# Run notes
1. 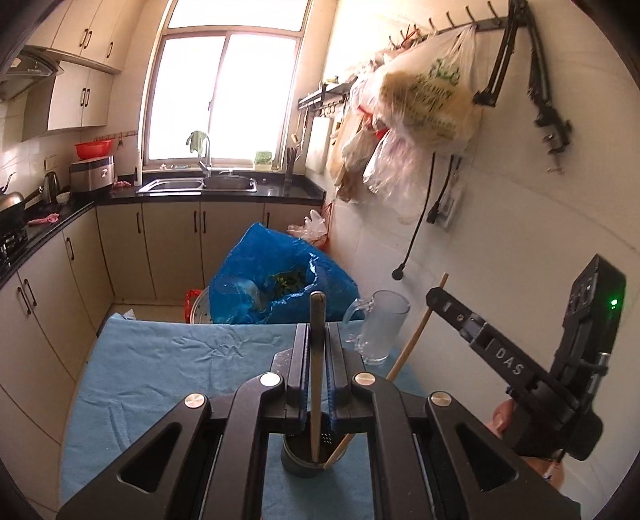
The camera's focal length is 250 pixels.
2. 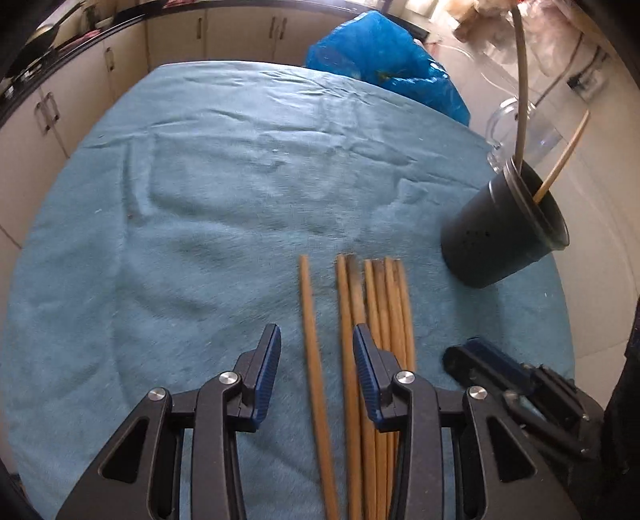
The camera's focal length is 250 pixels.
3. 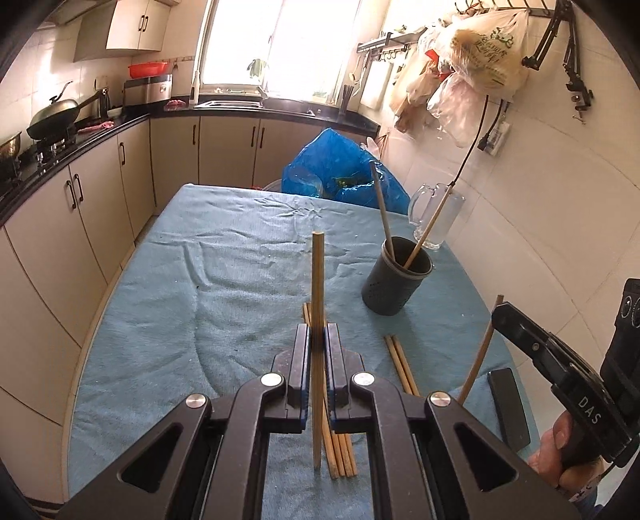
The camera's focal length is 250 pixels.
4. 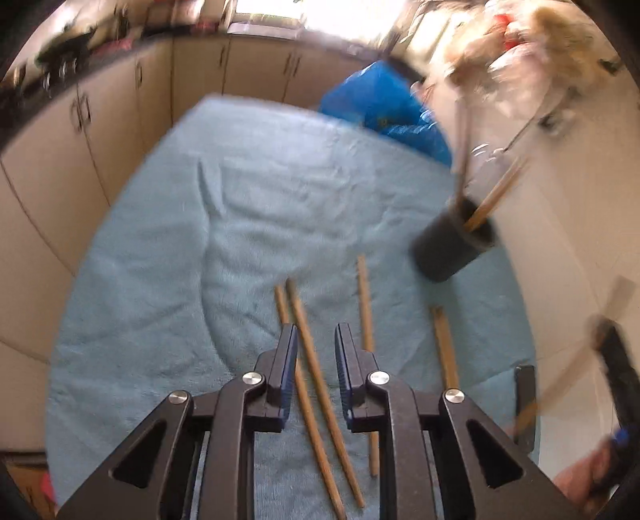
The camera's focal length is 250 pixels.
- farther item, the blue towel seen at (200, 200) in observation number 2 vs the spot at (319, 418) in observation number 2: the blue towel seen at (200, 200) in observation number 2
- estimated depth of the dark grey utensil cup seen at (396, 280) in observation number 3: 32.5 cm
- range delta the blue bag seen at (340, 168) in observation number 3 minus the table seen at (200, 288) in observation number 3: 50.5 cm
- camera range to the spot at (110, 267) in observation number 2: 12.2 cm
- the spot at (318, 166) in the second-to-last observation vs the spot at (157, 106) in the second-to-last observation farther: the spot at (157, 106) in the second-to-last observation
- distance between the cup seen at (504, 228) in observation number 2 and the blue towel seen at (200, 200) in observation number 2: 21.8 cm
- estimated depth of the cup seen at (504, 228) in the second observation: 13.4 cm
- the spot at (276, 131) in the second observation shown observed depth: 20.9 cm
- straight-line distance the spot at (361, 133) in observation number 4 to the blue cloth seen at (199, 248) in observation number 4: 41.1 cm
